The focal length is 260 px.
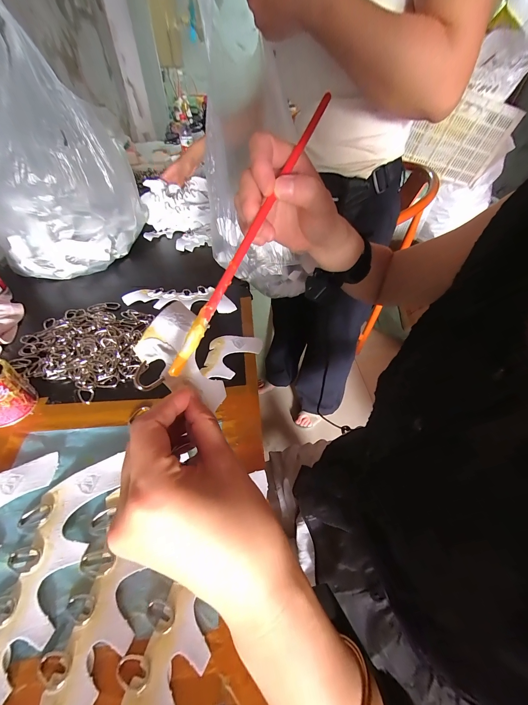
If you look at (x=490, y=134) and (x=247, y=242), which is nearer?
(x=247, y=242)

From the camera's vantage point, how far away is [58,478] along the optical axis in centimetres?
30.6

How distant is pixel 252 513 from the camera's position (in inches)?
5.42

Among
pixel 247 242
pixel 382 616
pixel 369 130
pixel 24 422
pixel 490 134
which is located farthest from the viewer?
pixel 490 134

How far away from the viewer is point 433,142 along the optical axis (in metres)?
1.291

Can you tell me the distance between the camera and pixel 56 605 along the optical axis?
23.7 cm

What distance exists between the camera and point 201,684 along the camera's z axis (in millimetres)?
212

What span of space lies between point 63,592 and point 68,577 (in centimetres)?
1.1

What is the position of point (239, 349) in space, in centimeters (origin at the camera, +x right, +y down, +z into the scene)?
(-4.3, -0.5, 45.2)

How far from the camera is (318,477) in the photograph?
0.383 m

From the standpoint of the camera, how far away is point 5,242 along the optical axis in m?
0.517

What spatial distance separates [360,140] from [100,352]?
1.972 ft

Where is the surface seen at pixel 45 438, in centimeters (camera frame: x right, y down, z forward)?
(-28.5, 11.2, 33.7)

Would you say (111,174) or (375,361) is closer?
(111,174)

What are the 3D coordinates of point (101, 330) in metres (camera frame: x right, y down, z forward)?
(-0.282, -0.039, 0.448)

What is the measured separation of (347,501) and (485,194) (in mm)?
1927

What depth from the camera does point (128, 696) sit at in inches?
7.99

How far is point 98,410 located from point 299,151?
15.58 inches

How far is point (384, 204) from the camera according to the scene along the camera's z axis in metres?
0.559

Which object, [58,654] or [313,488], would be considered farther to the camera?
[313,488]

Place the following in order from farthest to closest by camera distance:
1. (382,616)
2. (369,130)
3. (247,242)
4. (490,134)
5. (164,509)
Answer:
(490,134)
(369,130)
(382,616)
(247,242)
(164,509)

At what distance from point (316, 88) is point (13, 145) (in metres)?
0.562

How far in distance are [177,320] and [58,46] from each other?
1068 mm
